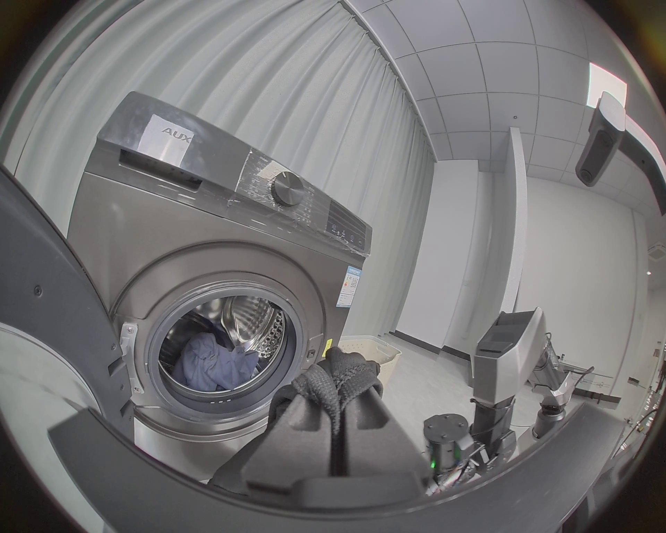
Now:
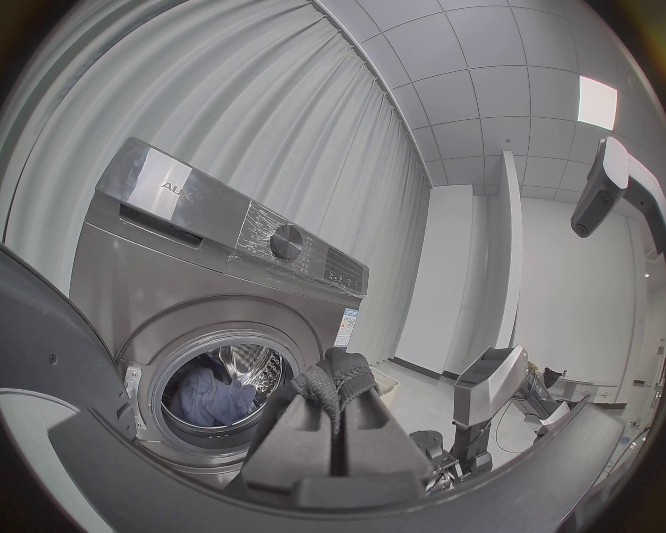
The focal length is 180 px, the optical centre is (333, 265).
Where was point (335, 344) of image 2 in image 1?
[337, 305]
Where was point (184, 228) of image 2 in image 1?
[183, 170]
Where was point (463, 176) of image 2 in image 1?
[468, 151]
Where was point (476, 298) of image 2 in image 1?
[477, 275]
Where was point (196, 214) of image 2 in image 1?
[195, 157]
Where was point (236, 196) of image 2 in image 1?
[236, 142]
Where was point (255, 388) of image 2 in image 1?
[258, 355]
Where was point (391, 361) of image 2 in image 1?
[392, 335]
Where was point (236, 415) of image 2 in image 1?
[238, 380]
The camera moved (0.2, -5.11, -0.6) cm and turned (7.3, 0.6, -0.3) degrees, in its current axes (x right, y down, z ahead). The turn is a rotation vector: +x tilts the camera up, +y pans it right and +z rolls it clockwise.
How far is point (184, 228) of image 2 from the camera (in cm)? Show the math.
In image 1: (183, 170)
Lens distortion: too large to triangulate
Estimated depth: about 18.6 cm
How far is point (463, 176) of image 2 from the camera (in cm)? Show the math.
In image 1: (468, 151)
Lens distortion: too large to triangulate
Estimated depth: about 230.1 cm
